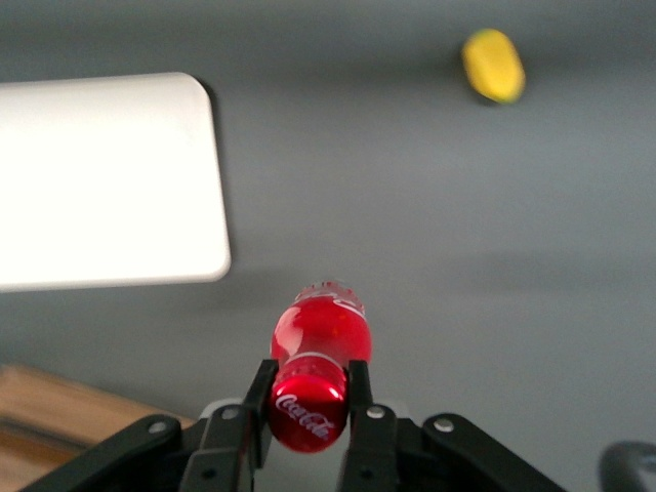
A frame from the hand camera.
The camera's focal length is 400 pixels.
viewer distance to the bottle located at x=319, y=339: 16.0 cm
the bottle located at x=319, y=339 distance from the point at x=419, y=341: 43.5 cm
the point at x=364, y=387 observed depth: 12.4 cm
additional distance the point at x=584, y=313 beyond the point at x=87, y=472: 46.3 cm
